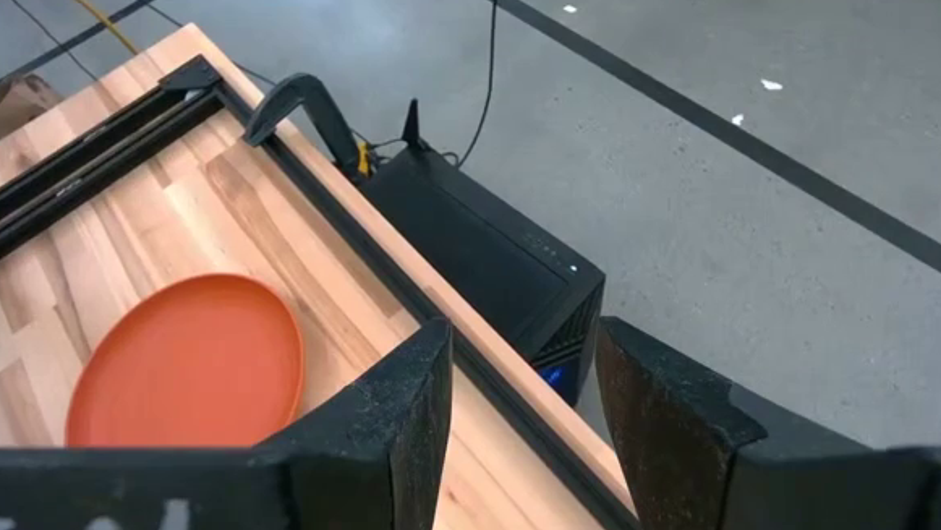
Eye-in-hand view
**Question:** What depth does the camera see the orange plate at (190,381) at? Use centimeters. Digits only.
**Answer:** 43.9

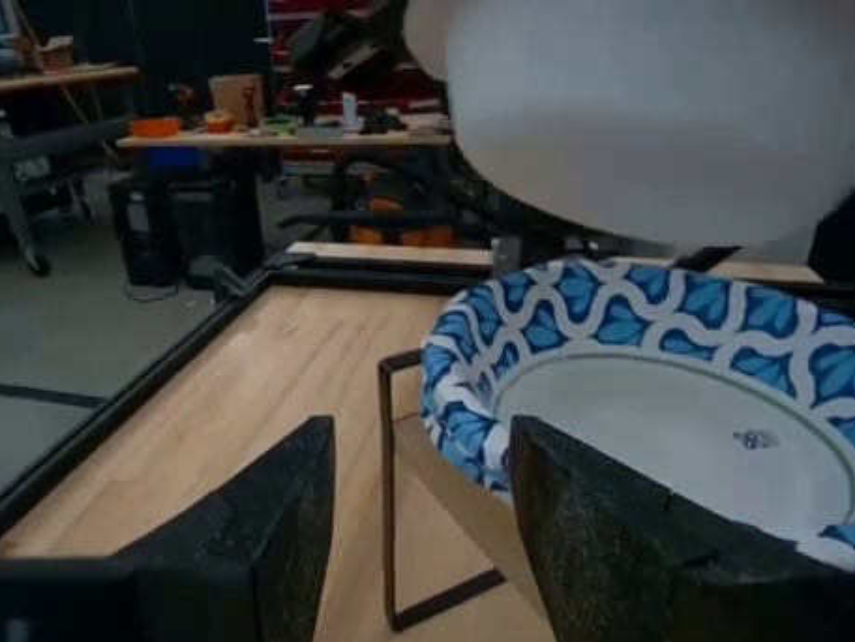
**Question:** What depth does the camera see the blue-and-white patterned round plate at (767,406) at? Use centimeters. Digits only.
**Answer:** 24.7

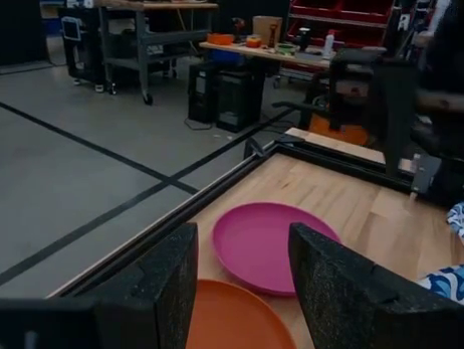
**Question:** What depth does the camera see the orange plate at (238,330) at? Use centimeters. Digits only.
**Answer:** 37.3

